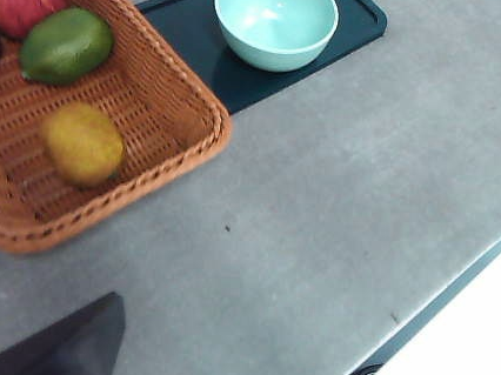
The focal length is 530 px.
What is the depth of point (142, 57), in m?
0.471
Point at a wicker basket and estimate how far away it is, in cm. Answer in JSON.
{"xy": [175, 116], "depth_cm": 46.6}
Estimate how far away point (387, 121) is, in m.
0.547
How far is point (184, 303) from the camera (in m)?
0.413
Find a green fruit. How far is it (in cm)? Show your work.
Position in the image: (67, 45)
Edges: (21, 70), (107, 24)
Span in pixels = sqrt((107 - 21)^2 + (70 - 24)^2) = 98 px
Physical span: about 8.0 cm
Depth = focal length * physical span / span in pixels = 530 * 8.0 / 98 = 43.3 cm
